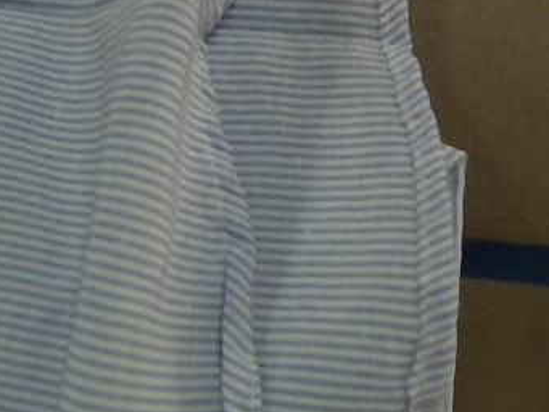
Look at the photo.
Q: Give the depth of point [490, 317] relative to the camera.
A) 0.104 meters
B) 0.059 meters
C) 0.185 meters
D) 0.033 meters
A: C) 0.185 meters
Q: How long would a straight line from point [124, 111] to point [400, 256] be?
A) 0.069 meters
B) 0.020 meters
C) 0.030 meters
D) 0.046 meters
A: A) 0.069 meters
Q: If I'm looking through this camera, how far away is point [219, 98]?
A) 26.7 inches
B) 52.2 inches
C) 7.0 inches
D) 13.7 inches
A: C) 7.0 inches
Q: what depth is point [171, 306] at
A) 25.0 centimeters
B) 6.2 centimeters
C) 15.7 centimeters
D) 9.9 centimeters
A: C) 15.7 centimeters
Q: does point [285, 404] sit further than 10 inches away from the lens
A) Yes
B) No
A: B) No
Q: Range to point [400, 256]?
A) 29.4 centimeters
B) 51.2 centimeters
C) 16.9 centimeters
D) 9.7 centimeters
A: C) 16.9 centimeters
